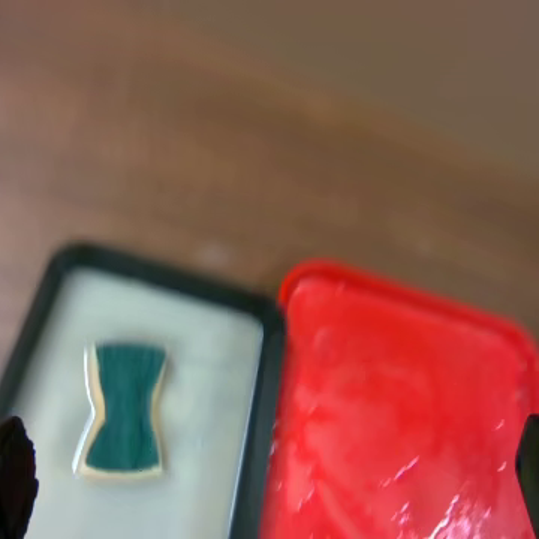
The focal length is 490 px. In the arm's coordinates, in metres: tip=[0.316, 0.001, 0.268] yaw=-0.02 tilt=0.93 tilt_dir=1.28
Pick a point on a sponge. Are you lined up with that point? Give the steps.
Sponge: at (120, 443)
Spot straight below the gripper: (138, 475)
Error right in the picture: about -0.013 m
Error up in the picture: about 0.019 m
Picture right, in the arm's axes = (cos(yaw), sin(yaw)) = (cos(-0.02), sin(-0.02)) = (1.000, -0.020)
Picture up, in the arm's axes = (-sin(yaw), cos(yaw)) = (0.020, 1.000)
Move = error right * picture right + error up * picture up = -0.013 * (1.000, -0.020) + 0.019 * (0.020, 1.000) = (-0.013, 0.019) m
Goal = tip + move = (0.316, 0.001) + (-0.013, 0.019) = (0.303, 0.020) m
Length of the move = sqrt((-0.013)^2 + 0.019^2) = 0.023 m
Lined up (within 0.02 m)? 0.023 >= 0.02, so no
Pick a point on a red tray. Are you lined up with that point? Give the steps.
Red tray: at (413, 379)
Spot straight below the gripper: (138, 475)
Error right in the picture: about 0.244 m
Error up in the picture: about 0.088 m
Picture right, in the arm's axes = (cos(yaw), sin(yaw)) = (cos(-0.02), sin(-0.02)) = (1.000, -0.020)
Picture up, in the arm's axes = (-sin(yaw), cos(yaw)) = (0.020, 1.000)
Move = error right * picture right + error up * picture up = 0.244 * (1.000, -0.020) + 0.088 * (0.020, 1.000) = (0.246, 0.083) m
Goal = tip + move = (0.316, 0.001) + (0.246, 0.083) = (0.562, 0.084) m
Length of the move = sqrt(0.246^2 + 0.083^2) = 0.260 m
Lined up (within 0.02 m)? 0.260 >= 0.02, so no
